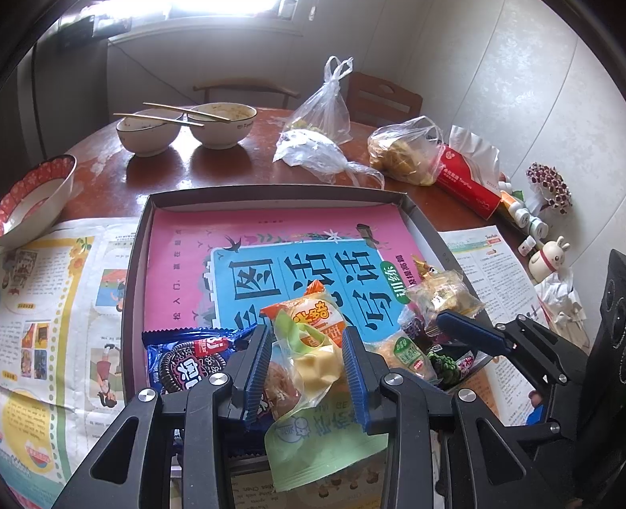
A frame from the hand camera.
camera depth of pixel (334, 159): 0.316 metres
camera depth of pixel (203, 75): 0.833 metres
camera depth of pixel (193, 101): 0.911 metres
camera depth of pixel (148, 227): 0.185 metres
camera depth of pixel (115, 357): 0.129 metres
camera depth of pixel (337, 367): 0.114 metres
